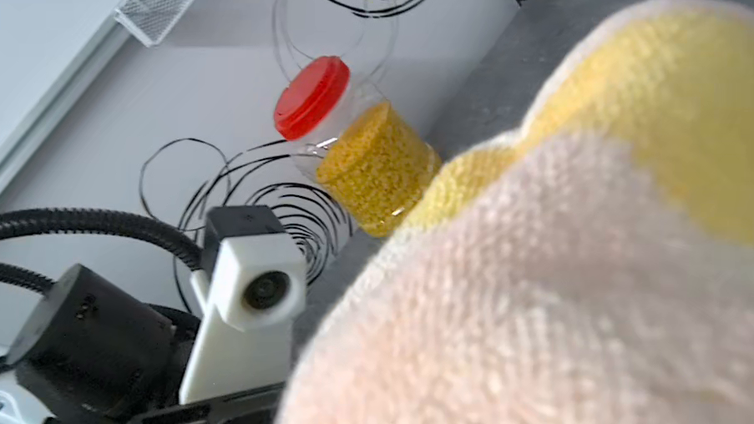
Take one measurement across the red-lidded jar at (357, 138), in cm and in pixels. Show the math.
Physical size: about 12.6 cm
Edge pixels: (316, 183), (391, 104)
Size in pixels = sqrt((391 - 316)^2 + (183 - 104)^2) = 109 px
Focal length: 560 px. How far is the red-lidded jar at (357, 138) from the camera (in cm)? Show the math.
Distance from the camera = focal length * physical size / size in pixels = 560 * 12.6 / 109 = 64.7 cm
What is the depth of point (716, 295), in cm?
6.0
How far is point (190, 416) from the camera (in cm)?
25.0
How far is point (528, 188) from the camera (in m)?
0.07
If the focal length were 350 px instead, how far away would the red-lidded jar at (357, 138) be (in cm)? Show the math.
Distance from the camera = focal length * physical size / size in pixels = 350 * 12.6 / 109 = 40.5 cm
